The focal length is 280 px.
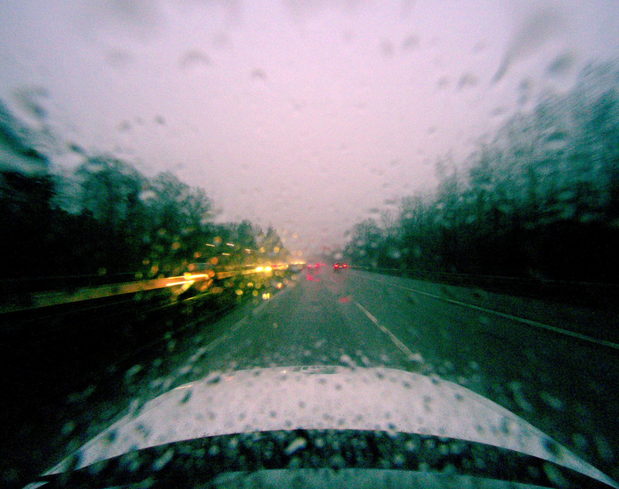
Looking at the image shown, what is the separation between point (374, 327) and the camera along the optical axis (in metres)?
6.46

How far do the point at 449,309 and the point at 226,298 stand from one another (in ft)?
24.9

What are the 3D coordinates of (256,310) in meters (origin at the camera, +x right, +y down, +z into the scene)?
(-1.72, 2.12, 8.89)

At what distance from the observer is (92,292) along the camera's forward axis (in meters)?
5.03

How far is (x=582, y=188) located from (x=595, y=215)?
4.44 metres

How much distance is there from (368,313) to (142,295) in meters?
6.01

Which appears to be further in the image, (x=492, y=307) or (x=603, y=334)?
(x=492, y=307)

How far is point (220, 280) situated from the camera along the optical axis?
38.3 ft

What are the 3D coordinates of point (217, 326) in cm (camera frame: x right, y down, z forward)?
(-226, 198, 668)

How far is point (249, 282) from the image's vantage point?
57.2 ft

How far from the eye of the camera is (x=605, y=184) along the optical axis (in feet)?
129

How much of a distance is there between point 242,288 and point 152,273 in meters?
6.95

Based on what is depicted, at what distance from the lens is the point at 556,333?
5739mm

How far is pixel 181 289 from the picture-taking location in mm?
8232

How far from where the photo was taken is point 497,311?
826cm

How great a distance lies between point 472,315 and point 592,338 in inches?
105

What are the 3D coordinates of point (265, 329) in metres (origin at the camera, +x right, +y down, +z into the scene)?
(-1.02, 1.92, 6.21)

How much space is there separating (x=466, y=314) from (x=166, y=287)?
8.61 metres

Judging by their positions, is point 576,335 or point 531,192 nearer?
point 576,335

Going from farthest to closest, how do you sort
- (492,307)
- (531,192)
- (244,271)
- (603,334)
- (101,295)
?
(531,192) → (244,271) → (492,307) → (603,334) → (101,295)

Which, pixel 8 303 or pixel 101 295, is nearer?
pixel 8 303

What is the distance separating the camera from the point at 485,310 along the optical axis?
28.2ft

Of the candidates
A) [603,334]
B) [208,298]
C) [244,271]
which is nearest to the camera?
[603,334]
